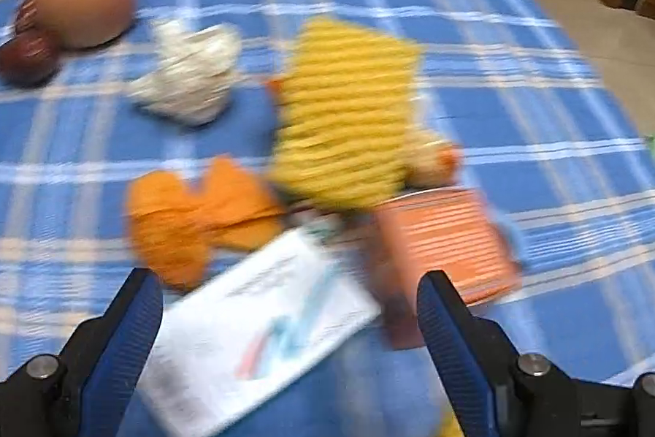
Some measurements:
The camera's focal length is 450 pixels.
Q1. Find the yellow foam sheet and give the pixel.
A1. (x=345, y=115)

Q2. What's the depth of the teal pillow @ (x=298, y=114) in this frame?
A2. I can't find the teal pillow in this picture.

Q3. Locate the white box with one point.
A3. (x=257, y=334)

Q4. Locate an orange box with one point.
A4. (x=447, y=246)

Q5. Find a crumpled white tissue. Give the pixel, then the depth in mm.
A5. (x=191, y=74), 207 mm

